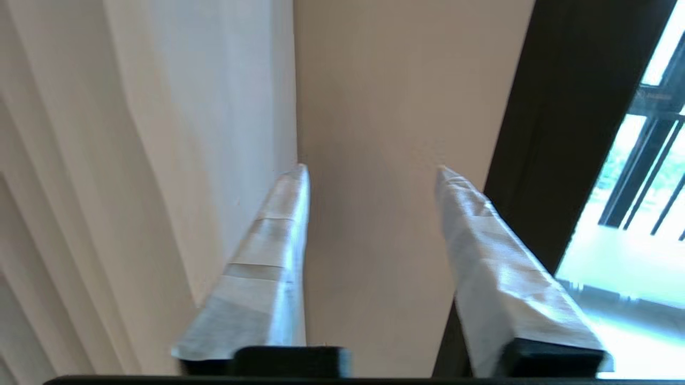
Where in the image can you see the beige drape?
(235, 107)

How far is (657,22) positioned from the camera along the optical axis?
26.7 cm
